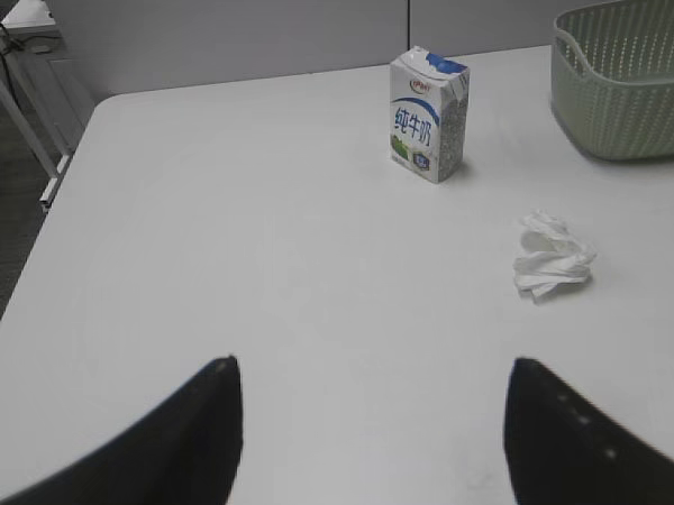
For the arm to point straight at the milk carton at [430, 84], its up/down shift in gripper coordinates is 1.5 inches up.
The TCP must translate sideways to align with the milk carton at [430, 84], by 2.1 inches to the right.
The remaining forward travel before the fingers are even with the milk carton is 14.5 inches.
